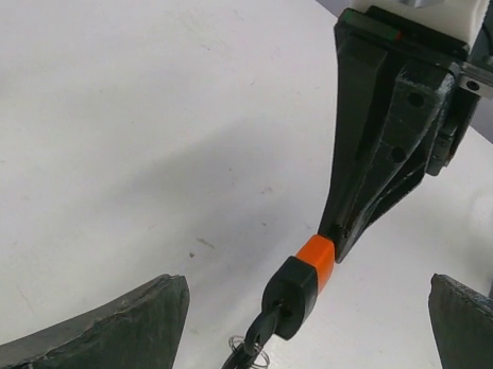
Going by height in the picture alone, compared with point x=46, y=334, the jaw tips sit higher.
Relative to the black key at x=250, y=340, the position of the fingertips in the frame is higher.
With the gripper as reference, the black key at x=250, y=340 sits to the left.
